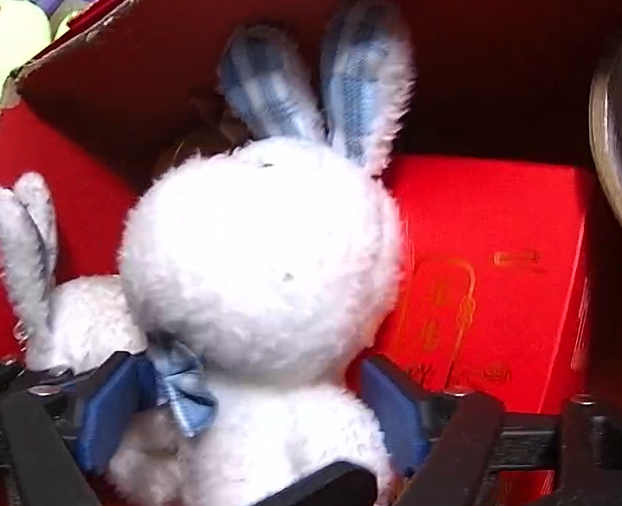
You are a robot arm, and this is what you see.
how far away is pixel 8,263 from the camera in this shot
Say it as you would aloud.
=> sixteen centimetres
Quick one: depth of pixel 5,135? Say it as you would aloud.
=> twenty-one centimetres
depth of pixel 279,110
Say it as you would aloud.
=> sixteen centimetres
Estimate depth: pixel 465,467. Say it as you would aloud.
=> seven centimetres
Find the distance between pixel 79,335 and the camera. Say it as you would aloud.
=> seventeen centimetres
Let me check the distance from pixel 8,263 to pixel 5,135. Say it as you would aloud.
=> eight centimetres
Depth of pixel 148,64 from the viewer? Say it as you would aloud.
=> nineteen centimetres
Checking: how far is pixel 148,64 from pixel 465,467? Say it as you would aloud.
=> seventeen centimetres
